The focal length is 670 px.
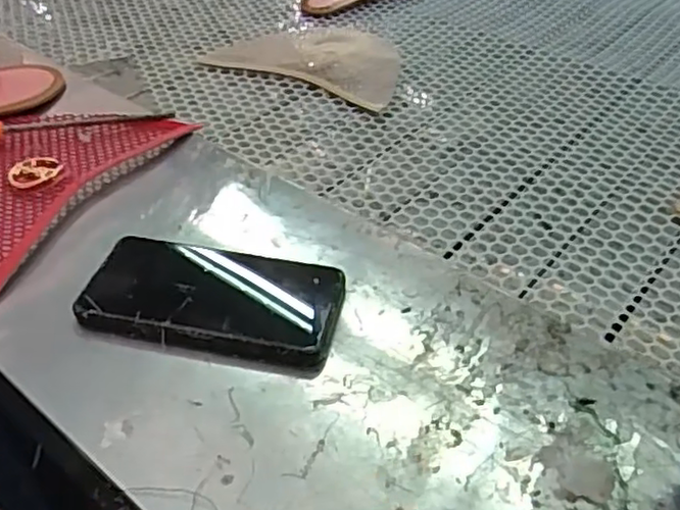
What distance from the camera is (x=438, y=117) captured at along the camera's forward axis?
0.667m

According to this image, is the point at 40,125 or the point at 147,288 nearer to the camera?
the point at 147,288

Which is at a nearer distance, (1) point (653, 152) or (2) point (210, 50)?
(1) point (653, 152)

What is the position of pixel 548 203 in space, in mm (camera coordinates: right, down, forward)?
(176, -44, 561)

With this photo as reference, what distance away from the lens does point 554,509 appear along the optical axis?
33.5 centimetres

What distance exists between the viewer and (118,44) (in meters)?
0.798

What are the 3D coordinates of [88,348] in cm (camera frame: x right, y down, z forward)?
(-15.7, 5.8, 41.4)

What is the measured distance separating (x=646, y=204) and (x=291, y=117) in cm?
33.7

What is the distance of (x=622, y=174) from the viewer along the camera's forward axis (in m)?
0.591

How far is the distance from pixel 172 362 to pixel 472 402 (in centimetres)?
18.1

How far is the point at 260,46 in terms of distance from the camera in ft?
2.559

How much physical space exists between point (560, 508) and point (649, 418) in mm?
77

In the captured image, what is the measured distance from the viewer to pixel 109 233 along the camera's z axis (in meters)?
0.500

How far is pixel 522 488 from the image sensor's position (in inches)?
13.52

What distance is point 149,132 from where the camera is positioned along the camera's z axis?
58.4 cm

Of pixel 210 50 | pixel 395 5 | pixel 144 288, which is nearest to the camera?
pixel 144 288

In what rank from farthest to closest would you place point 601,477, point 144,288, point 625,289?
point 625,289
point 144,288
point 601,477

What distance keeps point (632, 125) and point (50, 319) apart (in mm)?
549

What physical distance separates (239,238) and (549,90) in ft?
1.335

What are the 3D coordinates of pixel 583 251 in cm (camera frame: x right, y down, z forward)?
(18.8, -0.3, 51.4)

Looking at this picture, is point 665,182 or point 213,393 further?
point 665,182

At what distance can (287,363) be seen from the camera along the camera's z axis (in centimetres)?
40.3

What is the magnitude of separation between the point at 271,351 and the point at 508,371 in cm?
14.3
